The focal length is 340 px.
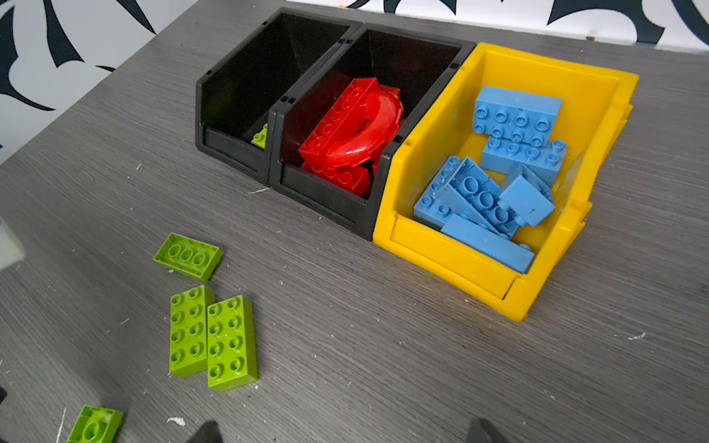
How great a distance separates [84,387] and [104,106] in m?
0.427

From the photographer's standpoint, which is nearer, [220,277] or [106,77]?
[220,277]

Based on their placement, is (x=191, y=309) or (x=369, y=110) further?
(x=369, y=110)

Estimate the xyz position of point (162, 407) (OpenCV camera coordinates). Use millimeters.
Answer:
(-154, 140, 261)

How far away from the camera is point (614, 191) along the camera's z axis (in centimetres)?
29.5

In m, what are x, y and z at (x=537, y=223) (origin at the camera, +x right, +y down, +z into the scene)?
(0.129, 0.002, 0.242)

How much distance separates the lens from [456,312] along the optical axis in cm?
26.0

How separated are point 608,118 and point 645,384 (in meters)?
0.165

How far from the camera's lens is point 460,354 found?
0.799ft

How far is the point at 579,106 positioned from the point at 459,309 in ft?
0.586

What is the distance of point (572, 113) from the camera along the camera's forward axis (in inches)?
11.20

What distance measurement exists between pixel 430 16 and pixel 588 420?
20.65 inches

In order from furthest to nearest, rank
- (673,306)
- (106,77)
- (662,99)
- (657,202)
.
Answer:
(106,77), (662,99), (657,202), (673,306)

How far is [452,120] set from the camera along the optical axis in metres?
0.290

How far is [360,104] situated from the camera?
330 millimetres

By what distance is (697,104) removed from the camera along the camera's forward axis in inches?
12.98

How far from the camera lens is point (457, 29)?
1.537 feet

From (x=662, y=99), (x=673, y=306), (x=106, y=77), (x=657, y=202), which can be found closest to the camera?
(x=673, y=306)

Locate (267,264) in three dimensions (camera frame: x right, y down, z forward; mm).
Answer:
(-83, 39, 316)

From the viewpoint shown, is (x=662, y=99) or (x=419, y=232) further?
(x=662, y=99)

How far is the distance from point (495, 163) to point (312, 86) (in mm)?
179

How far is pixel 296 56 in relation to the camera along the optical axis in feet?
1.466

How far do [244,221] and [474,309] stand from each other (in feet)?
0.772
